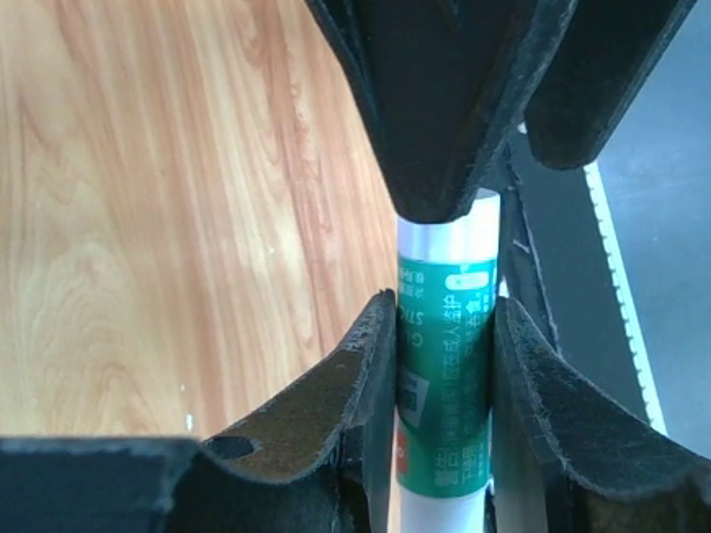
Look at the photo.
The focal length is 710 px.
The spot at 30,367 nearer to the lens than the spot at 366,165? Yes.
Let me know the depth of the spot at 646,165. Roughly 461 millimetres.
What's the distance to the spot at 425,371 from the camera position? Roughly 133 millimetres.
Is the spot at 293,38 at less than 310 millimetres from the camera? No.
